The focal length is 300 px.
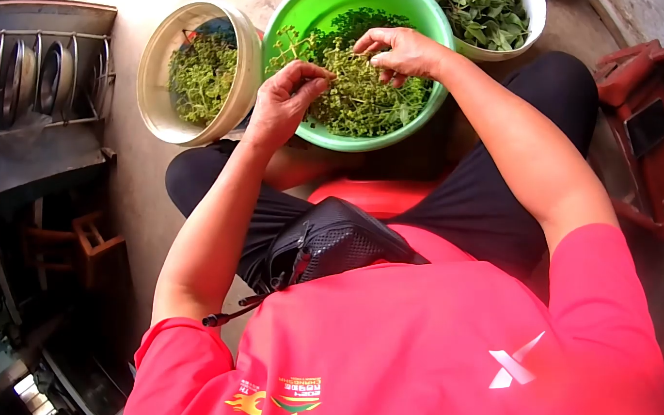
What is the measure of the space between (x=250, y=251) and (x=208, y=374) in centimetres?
26.4

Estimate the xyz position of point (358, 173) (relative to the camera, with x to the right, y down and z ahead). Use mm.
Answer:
(63, -80, 702)

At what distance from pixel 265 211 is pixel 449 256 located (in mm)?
290

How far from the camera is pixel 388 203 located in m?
0.52

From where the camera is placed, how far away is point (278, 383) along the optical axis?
0.17 m

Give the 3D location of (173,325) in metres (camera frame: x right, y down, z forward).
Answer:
(-0.152, 0.112, 0.238)

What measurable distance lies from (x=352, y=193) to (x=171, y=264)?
373 mm

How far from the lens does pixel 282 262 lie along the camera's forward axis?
0.35m

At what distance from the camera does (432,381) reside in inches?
6.33

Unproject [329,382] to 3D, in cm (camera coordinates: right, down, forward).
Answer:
(-0.2, 11.9, 17.7)

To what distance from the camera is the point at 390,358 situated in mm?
185

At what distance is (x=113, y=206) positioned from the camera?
3.742ft

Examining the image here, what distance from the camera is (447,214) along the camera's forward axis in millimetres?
361

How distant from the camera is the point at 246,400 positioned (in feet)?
0.56

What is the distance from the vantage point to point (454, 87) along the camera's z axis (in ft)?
1.00
